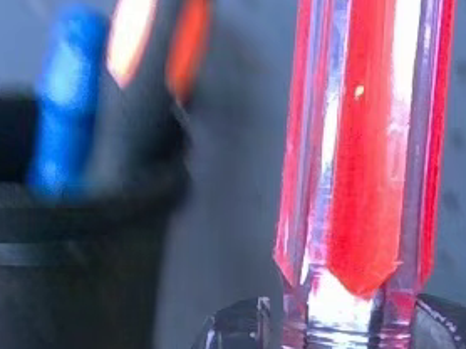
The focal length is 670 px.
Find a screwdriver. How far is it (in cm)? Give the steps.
Location: (356, 227)
Edge pixels: (278, 227), (431, 240)
Size in the image = √((431 − 278)² + (240 − 227)²) = 154 px
Actual size ≈ 2.4 cm
Distance = focal length × actual size / size in the image = 670 × 2.4 / 154 = 10.4 cm
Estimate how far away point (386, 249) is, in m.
0.100
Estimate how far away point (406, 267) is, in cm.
10.1
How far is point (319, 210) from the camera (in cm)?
10.1
